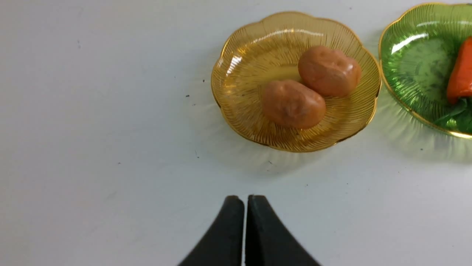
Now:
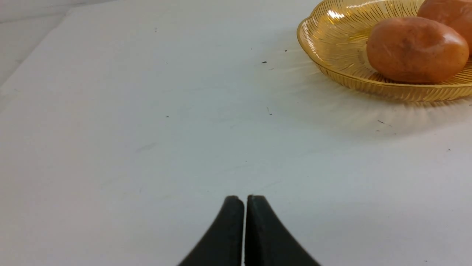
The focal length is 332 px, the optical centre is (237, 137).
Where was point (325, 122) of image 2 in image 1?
[235, 164]
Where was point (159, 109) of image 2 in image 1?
[110, 155]
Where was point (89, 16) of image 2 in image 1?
out of view
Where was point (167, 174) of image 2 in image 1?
[131, 220]
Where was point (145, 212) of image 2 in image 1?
[123, 253]
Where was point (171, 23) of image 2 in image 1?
[92, 34]
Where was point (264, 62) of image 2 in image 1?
[187, 95]
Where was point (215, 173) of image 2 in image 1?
[165, 216]
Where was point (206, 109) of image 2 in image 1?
[148, 153]
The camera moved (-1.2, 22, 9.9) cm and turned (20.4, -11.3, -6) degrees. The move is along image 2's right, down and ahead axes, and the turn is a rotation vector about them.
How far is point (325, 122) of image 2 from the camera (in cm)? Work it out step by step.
In image 1: (235, 164)
Lens distortion: small
Without the rotation = (235, 164) rotated by (-20.4, 11.3, 6) degrees = (295, 297)
Shift in y = 297 - 122 = 175 px
Pixels from centre = 297 - 137 = 160 px
Depth = (focal length * move down - pixels from centre * move ahead) / shift = (332 * 22 - 160 * 9.9) / 175 = (7304 - 1584) / 175 = 5720 / 175 = 32.7 cm
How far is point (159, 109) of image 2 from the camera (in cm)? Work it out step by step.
In image 1: (110, 155)
Lens distortion: small
Without the rotation = (110, 155) rotated by (-20.4, 11.3, 6) degrees = (167, 266)
Shift in y = 266 - 109 = 157 px
Pixels from centre = 266 - 137 = 129 px
Depth = (focal length * move down - pixels from centre * move ahead) / shift = (332 * 22 - 129 * 9.9) / 157 = (7304 - 1277.1) / 157 = 6026.9 / 157 = 38.4 cm
